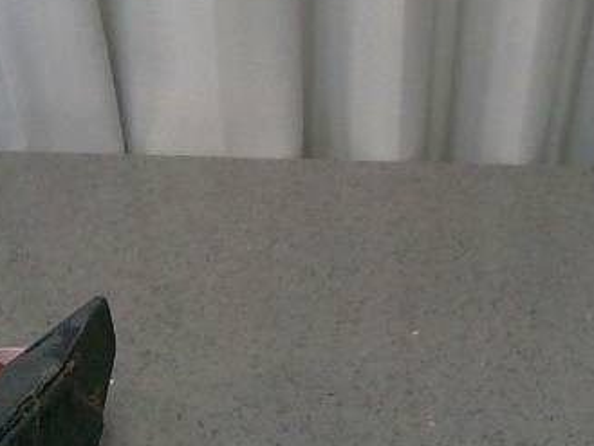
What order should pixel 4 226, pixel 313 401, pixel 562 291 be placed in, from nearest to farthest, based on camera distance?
1. pixel 313 401
2. pixel 562 291
3. pixel 4 226

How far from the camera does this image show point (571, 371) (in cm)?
47.4

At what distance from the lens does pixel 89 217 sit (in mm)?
628

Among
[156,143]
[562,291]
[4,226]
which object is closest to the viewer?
[562,291]

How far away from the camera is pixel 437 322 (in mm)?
514

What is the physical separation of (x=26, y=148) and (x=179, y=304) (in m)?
0.29

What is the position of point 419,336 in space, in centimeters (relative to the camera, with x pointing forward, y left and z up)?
(50.3, -8.5, -7.8)

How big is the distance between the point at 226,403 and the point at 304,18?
13.90 inches

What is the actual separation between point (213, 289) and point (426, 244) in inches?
6.89

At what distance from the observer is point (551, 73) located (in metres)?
0.66

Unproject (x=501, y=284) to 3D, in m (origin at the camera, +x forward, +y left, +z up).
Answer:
(0.544, -0.155, -0.046)

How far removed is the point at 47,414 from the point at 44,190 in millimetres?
616

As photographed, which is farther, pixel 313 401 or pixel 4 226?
pixel 4 226

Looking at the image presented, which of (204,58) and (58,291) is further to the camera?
(204,58)

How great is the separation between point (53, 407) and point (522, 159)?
2.206 feet

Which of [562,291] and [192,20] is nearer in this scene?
[562,291]

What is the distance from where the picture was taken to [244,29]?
2.051 ft

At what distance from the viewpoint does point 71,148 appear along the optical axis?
2.355 feet

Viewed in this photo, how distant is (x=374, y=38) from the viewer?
63.7 cm

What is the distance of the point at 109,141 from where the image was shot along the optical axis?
0.71m

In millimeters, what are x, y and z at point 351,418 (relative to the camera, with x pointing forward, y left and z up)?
(451, -34, -118)

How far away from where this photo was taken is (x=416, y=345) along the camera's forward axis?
0.50m

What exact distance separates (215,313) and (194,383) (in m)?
0.07
